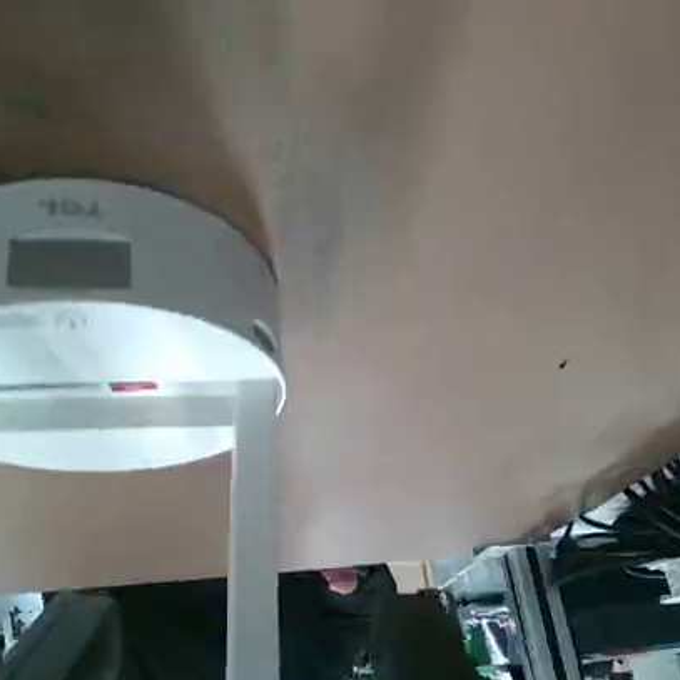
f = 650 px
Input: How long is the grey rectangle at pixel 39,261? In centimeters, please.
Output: about 2.7 centimeters
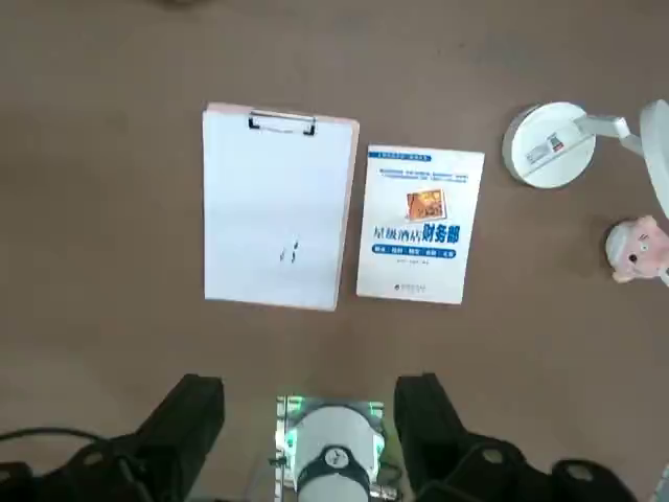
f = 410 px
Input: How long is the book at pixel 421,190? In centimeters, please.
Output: about 24.1 centimeters
